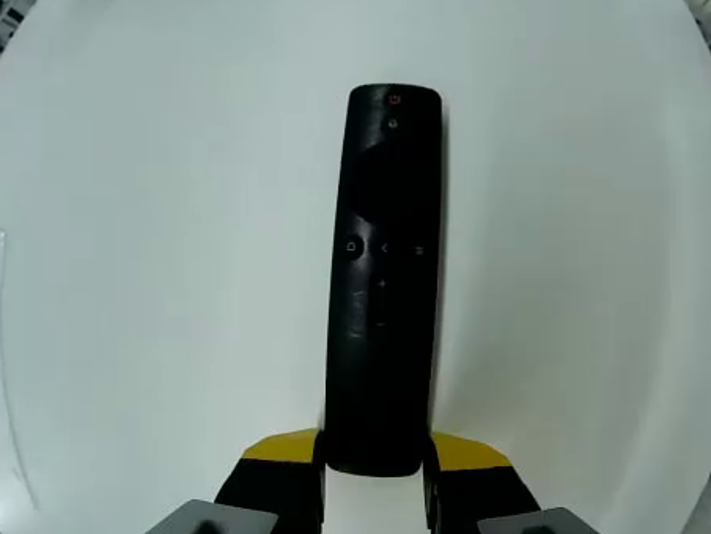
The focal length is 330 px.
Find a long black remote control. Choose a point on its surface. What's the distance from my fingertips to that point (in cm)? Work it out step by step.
Where the fingertips would meet: at (373, 393), depth ≈ 12.4 cm
Long black remote control: at (386, 259), depth ≈ 10.6 cm
Forward = object depth − fingertip depth = 10.6 − 12.4 = -1.8 cm
Right of the fingertips ≈ 0.5 cm
Down from the fingertips ≈ -5.3 cm
Total distance = √(forward² + right² + down²) = √((-1.8)² + 0.5² + (-5.3)²) = 5.6 cm
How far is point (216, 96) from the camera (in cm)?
13.5
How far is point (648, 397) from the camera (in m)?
0.112
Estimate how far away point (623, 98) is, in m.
0.123
